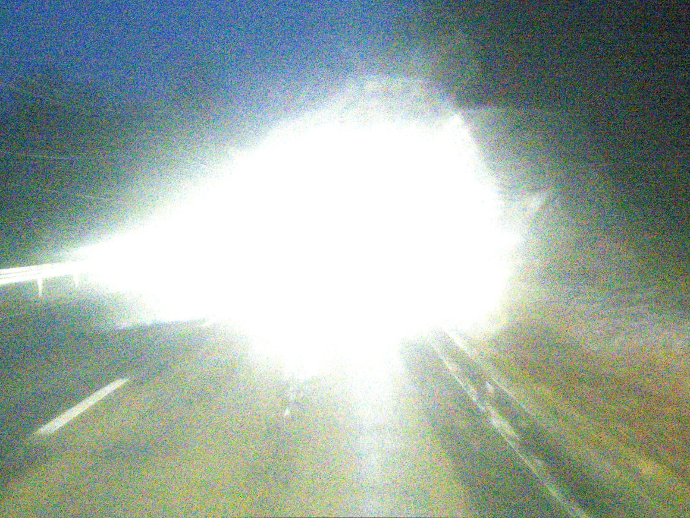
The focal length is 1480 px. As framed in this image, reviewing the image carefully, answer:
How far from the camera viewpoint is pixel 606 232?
3712 cm

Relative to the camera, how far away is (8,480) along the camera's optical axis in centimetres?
915

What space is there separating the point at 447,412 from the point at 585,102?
27495 mm

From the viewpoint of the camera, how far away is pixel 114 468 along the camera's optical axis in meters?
9.59

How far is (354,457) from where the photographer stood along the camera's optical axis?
10172 mm

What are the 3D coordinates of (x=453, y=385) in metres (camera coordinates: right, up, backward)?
(1.11, -1.29, -15.18)

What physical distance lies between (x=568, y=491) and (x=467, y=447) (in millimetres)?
1908

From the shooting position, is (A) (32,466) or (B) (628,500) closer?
(B) (628,500)

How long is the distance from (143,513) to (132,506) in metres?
0.13

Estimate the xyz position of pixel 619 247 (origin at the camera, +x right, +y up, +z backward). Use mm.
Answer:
(6085, 256, -32723)

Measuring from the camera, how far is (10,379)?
50.1 ft

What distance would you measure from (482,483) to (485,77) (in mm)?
44720

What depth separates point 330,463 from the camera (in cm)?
994

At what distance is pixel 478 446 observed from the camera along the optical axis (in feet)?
35.5

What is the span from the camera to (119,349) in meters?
19.1

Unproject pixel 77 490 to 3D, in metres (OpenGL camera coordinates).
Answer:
(-1.61, -1.38, -8.88)

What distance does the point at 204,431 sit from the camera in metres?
11.6

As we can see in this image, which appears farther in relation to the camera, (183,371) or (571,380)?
(183,371)

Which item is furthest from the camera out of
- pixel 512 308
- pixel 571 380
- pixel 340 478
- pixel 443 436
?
pixel 512 308

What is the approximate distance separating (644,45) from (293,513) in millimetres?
28371

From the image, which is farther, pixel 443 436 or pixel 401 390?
pixel 401 390

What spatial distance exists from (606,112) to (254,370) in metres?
24.0

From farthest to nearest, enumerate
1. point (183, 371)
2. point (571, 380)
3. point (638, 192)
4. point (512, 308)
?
point (638, 192), point (512, 308), point (183, 371), point (571, 380)
